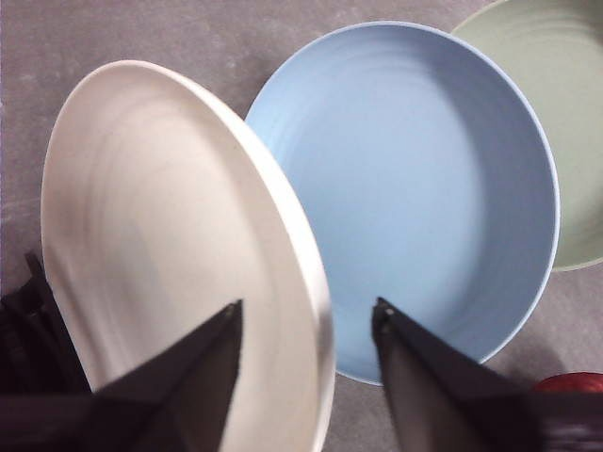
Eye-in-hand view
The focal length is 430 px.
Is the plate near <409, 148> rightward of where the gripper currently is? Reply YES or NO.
YES
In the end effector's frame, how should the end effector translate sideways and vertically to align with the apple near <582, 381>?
To line the gripper up with the apple near <582, 381> in its own frame, it should move 19.4 cm right and 13.7 cm down.
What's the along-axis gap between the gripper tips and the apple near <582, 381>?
About 13.0 cm, forward only.
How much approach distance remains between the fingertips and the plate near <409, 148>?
Still 13.0 cm.
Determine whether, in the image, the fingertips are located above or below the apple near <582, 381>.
The fingertips appear above the apple near <582, 381> in the image.
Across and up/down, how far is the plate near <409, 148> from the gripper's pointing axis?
The gripper should go 5.8 cm right and 2.8 cm up.
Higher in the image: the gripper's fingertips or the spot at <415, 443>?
The gripper's fingertips are higher in the image.
